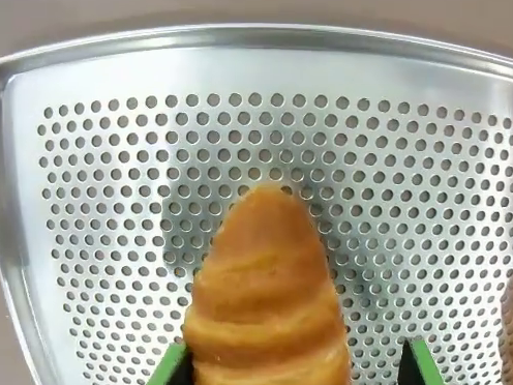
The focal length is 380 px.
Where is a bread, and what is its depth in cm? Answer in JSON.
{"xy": [266, 328], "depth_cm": 11.9}
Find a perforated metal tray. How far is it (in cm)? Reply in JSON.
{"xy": [450, 166], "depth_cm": 14.4}
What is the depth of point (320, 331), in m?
0.123
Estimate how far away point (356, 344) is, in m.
0.169
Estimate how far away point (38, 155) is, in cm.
13.1
